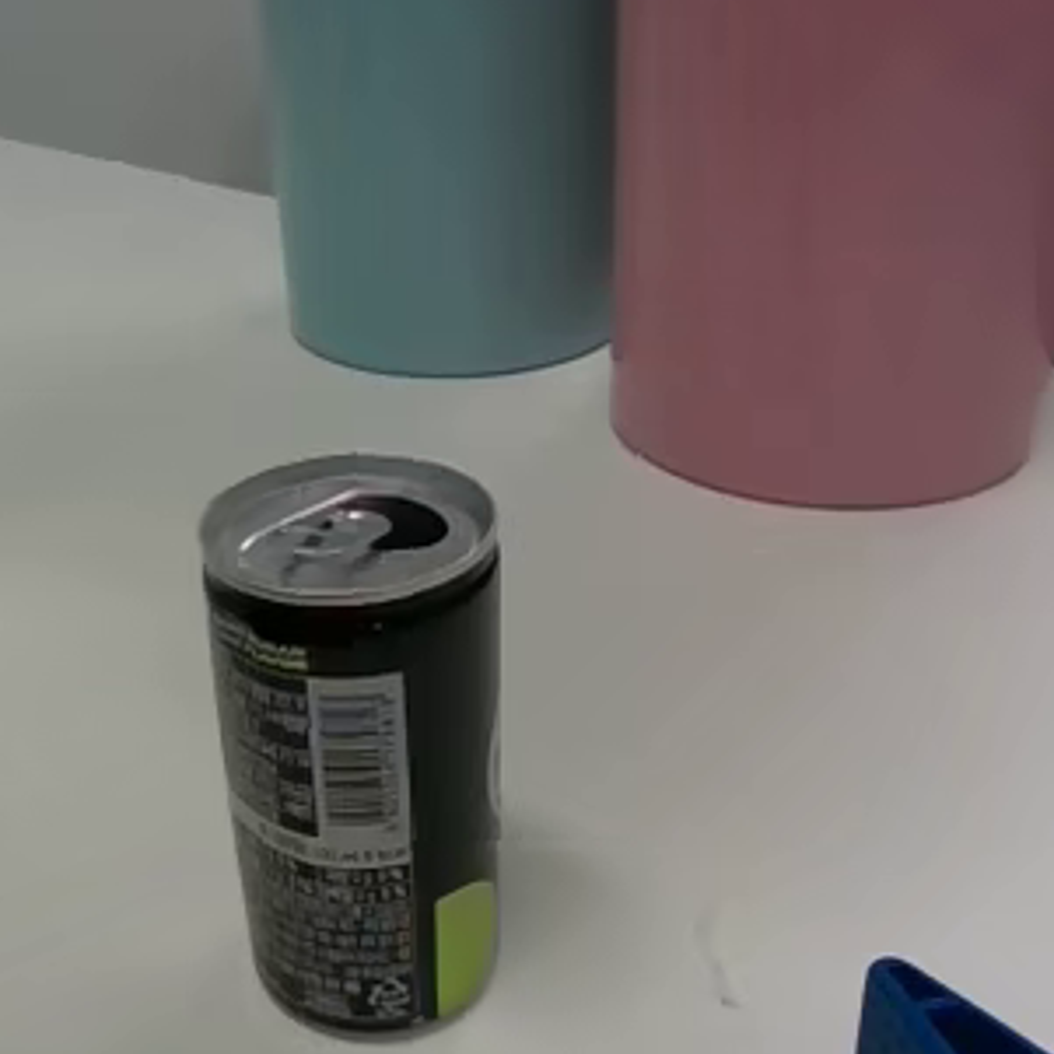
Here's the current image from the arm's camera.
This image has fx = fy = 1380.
how far is the can at <355, 642> from the pink bin at <880, 36> in real life
No need to be exact. approx. 26 centimeters
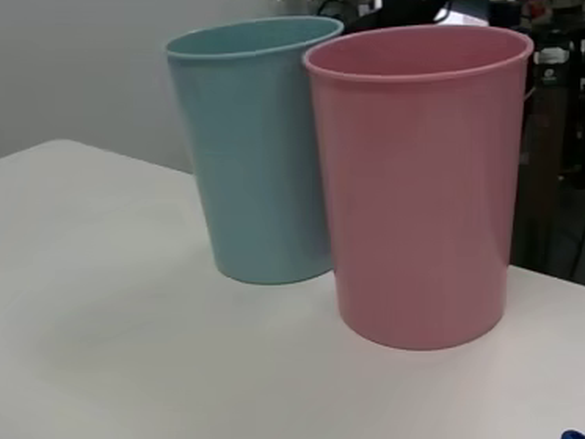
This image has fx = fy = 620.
how far is the pink bin at <421, 157> from the light blue bin at <245, 108> in real life
No need to be exact. approx. 17 centimeters
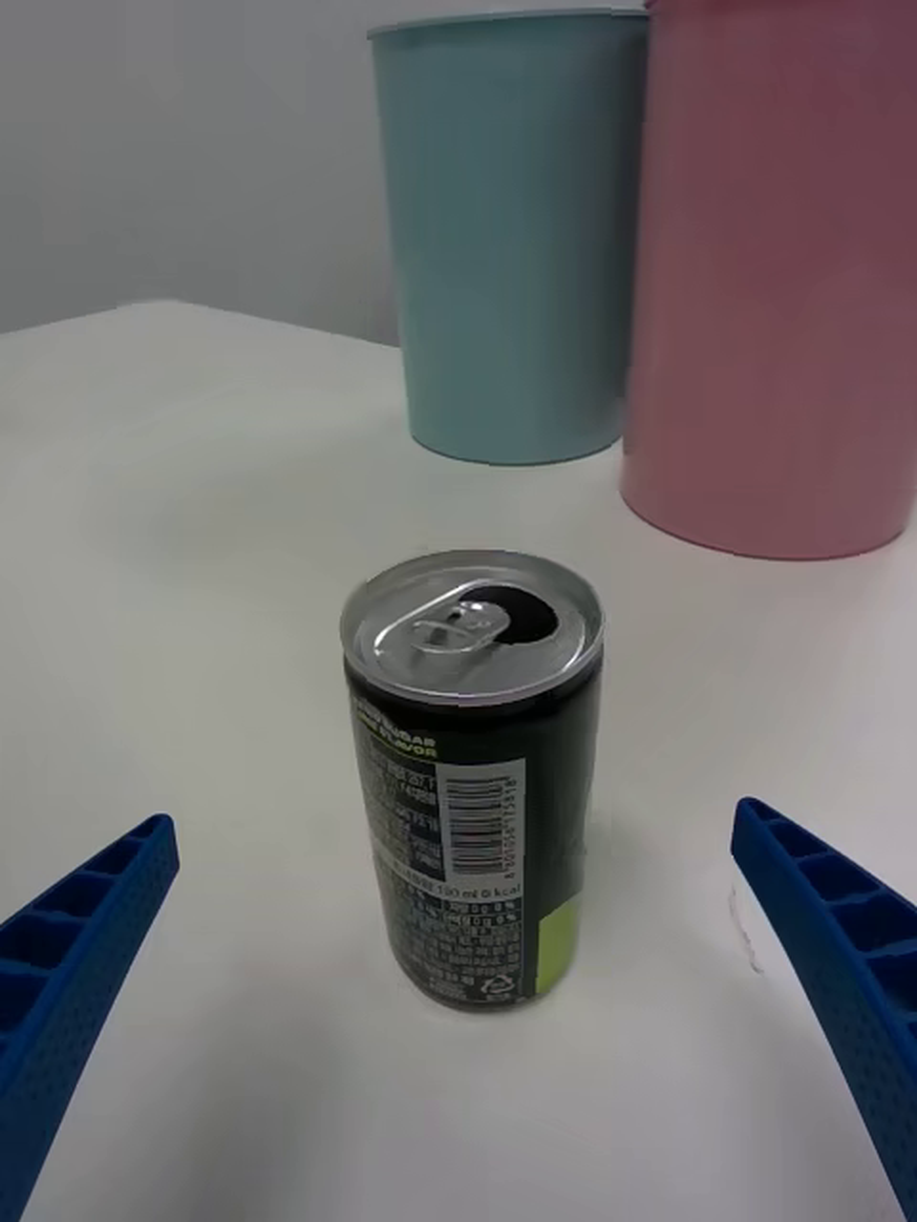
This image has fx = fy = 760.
how far is the light blue bin at <511, 180> from the pink bin at <774, 340> in real life
No need to be exact. approx. 16 centimeters
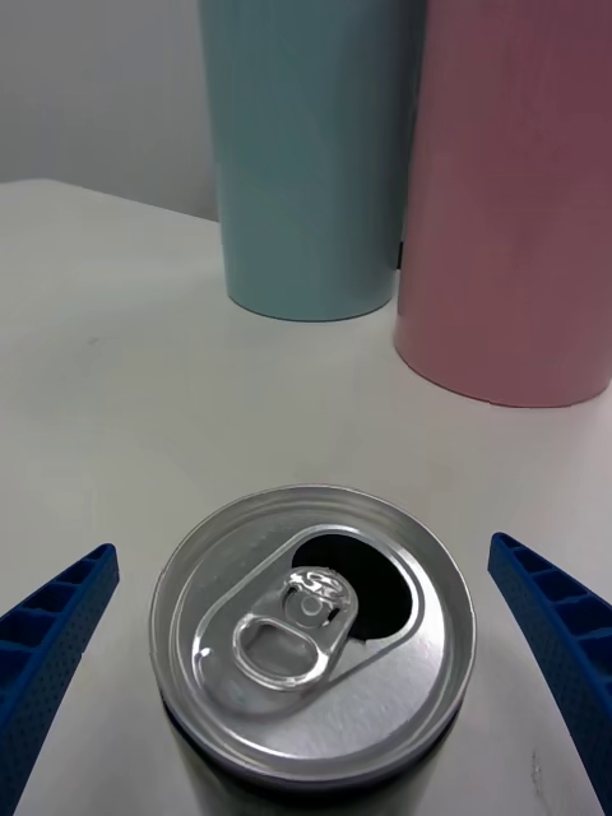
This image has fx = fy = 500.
how far is the can at <328, 641> from the pink bin at <509, 245> in real life
No need to be exact. approx. 23 centimeters
